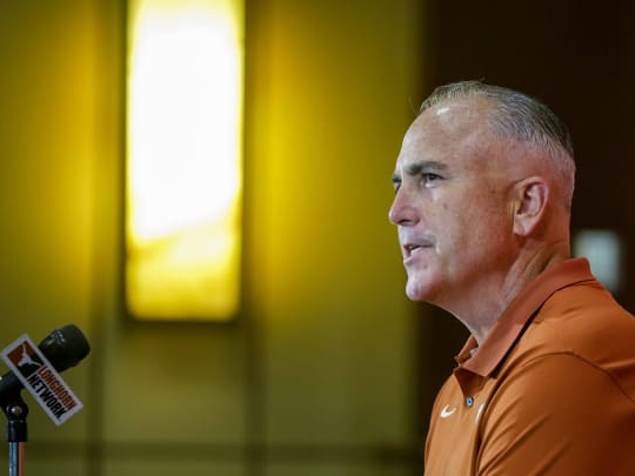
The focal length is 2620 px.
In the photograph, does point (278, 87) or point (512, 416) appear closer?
point (512, 416)

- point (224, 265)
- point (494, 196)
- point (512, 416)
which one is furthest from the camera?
point (224, 265)

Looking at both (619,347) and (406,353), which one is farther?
(406,353)

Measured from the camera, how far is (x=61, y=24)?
1369cm

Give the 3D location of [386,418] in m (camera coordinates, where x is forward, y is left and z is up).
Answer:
(13.59, -0.36, -0.94)

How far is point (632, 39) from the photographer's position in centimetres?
1380

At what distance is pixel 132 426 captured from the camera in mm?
13445

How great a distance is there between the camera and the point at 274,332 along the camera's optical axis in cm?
1368

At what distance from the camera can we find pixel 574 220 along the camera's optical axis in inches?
548

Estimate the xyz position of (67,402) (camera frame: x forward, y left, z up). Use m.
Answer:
(4.68, 0.44, -0.29)

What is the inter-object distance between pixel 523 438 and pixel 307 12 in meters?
9.90

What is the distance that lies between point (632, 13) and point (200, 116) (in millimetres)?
2346

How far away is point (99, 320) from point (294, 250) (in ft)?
3.64

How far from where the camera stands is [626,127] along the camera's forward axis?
13.9 m

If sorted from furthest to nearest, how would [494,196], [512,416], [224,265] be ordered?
[224,265]
[494,196]
[512,416]

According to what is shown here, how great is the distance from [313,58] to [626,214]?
1854 millimetres

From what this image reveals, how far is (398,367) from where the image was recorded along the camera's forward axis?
13636 mm

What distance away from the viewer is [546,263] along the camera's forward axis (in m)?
5.01

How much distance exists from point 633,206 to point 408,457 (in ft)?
5.98

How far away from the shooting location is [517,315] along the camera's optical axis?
15.7 ft

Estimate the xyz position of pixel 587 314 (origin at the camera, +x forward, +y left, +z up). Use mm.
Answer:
(4447, -458, -130)

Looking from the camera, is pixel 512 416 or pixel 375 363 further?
pixel 375 363

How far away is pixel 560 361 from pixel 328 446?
940 cm
